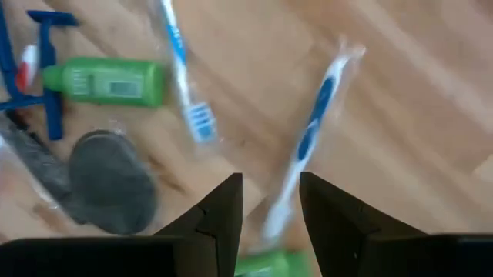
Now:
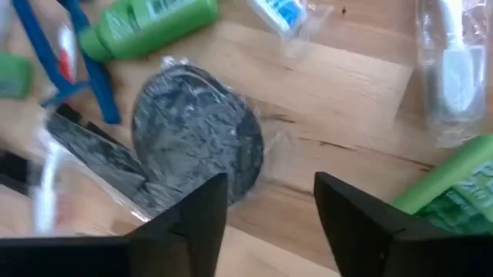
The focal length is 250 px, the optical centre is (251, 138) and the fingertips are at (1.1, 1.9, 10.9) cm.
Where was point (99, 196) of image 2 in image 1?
[26, 187]
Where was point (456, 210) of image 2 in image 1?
out of view
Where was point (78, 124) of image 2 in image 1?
[24, 131]
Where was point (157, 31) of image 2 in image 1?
[109, 99]
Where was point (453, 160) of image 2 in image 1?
[256, 259]
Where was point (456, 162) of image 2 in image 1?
[257, 260]
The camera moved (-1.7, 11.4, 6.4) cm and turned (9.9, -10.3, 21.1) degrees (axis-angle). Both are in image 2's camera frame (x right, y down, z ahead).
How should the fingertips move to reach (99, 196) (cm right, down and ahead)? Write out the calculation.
In image 1: (26, 187)
Lens distortion: small
With the camera's turn undone = (26, 187) rotated by (-9.9, 10.3, -21.1) degrees = (120, 291)
Disparity in y = 291 - 196 = 95 px
Pixels from centre = 291 - 138 = 153 px
Depth = (focal length * move down - pixels from centre * move ahead) / disparity = (250 * 11.4 - 153 * 6.4) / 95 = (2850 - 979.2) / 95 = 1870.8 / 95 = 19.7 cm
Right of the camera ~ -12.1 cm
Down from the camera ~ 4.7 cm
Offset = (right, down, depth) - fingertips = (-12.1, 4.7, 19.7) - (1.1, 1.9, 10.9) = (-13.2, 2.8, 8.8) cm
Between the fingers? no
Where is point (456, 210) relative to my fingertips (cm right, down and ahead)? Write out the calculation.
In image 1: out of view, so can't triangulate
Estimated depth ~ 12.5 cm
Right of the camera ~ 10.4 cm
Down from the camera ~ 3.7 cm
Offset = (right, down, depth) - fingertips = (10.4, 3.7, 12.5) - (1.1, 1.9, 10.9) = (9.3, 1.8, 1.6) cm
Between the fingers? no
